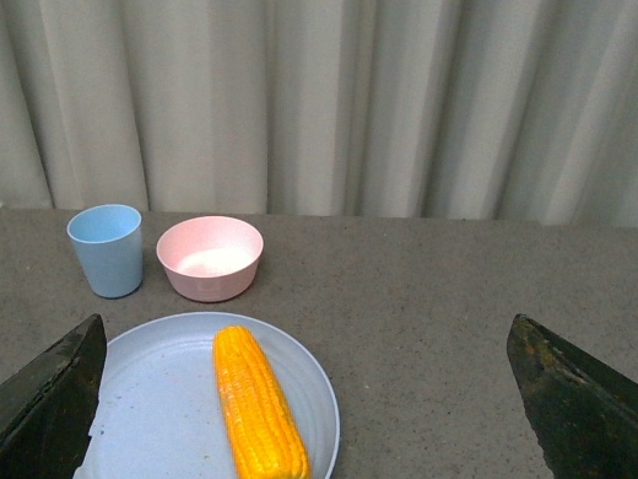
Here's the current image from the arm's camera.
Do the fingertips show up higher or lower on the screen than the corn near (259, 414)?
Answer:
In the picture, the fingertips appear higher than the corn near (259, 414).
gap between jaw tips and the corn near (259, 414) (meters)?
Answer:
About 0.280 meters straight-line.
